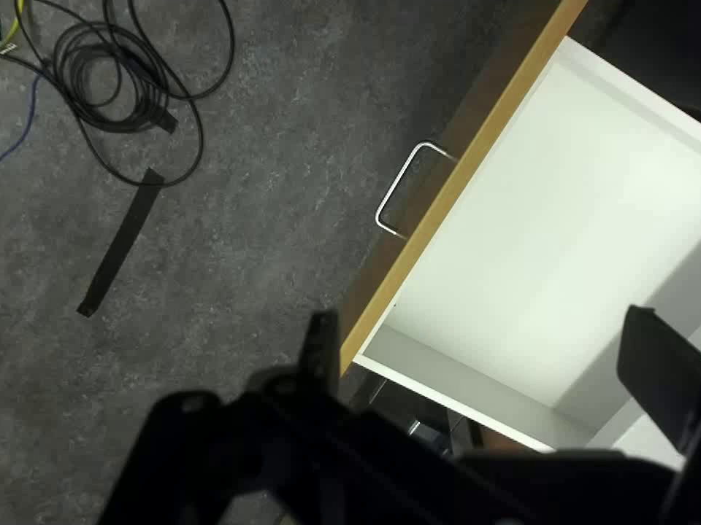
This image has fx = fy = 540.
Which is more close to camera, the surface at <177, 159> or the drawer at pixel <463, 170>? The drawer at pixel <463, 170>.
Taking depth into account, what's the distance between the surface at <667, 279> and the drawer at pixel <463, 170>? 32.0 cm.
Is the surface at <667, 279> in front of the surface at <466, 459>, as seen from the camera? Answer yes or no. No.
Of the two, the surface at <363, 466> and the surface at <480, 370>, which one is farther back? The surface at <480, 370>.
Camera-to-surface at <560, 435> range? 66.8 cm.
